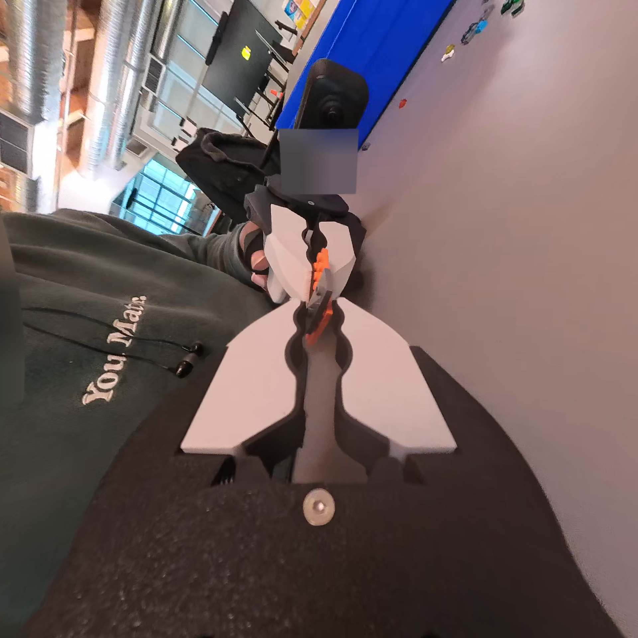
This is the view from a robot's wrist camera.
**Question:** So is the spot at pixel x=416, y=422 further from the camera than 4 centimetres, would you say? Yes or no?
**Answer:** Yes.

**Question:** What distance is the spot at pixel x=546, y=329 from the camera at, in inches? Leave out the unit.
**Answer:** 5

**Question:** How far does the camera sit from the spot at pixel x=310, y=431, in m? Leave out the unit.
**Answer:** 0.24

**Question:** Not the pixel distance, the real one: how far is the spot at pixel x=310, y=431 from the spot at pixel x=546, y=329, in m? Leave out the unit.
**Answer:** 0.19

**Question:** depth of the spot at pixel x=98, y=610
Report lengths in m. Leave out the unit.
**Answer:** 0.04

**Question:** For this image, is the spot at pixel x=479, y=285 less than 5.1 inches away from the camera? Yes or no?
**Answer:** No.

